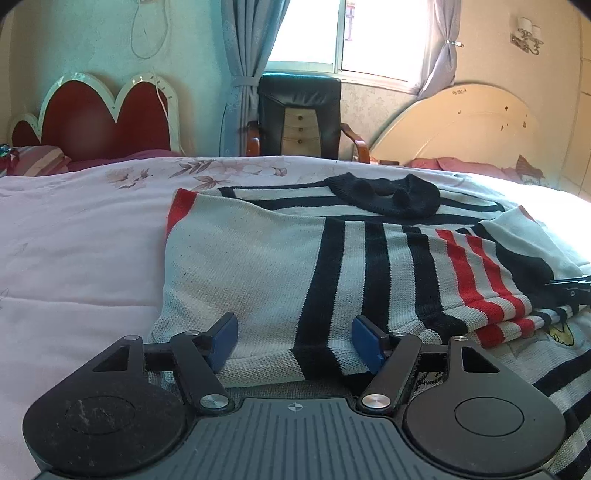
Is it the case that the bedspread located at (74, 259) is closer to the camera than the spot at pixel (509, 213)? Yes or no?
Yes.
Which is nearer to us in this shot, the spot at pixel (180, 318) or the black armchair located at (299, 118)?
The spot at pixel (180, 318).
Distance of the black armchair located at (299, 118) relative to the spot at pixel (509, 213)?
124.0 cm.
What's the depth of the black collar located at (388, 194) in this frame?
32.0 cm.
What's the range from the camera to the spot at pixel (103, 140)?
123.3 cm.
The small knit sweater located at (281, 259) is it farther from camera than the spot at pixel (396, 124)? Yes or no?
No.
